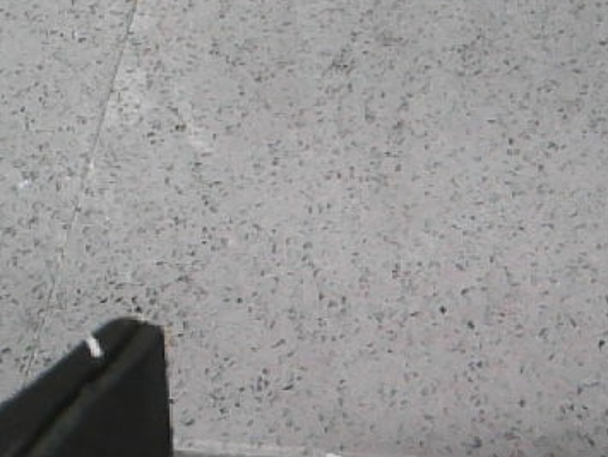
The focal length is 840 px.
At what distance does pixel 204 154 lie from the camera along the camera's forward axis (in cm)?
30.8

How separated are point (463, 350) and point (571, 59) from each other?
12.5 cm

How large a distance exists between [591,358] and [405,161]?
0.092 meters

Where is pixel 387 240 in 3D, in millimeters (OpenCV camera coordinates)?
(29, 4, 289)

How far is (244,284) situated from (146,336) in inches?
6.86

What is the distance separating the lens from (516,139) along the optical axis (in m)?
0.302

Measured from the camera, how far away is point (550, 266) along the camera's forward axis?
28.0 centimetres

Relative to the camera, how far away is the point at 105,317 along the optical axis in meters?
0.285

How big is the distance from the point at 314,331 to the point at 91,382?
181 millimetres

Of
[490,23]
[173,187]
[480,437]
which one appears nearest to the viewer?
[480,437]

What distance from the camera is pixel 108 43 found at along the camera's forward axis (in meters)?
0.333

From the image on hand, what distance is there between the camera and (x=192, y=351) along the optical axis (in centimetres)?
27.8

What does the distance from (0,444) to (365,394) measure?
0.188 meters

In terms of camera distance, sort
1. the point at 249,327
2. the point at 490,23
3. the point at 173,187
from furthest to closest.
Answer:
1. the point at 490,23
2. the point at 173,187
3. the point at 249,327

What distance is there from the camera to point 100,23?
0.338 m

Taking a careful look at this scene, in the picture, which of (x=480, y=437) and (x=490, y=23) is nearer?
(x=480, y=437)

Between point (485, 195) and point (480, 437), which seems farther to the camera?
point (485, 195)

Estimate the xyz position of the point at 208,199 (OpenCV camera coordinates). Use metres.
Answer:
(-0.033, -0.010, 0.300)

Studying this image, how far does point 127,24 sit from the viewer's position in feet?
1.103

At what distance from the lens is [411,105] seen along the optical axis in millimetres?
311

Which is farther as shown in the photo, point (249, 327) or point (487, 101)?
point (487, 101)

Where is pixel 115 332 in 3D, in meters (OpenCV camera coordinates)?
(-0.023, 0.013, 0.112)

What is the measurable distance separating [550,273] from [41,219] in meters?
0.174
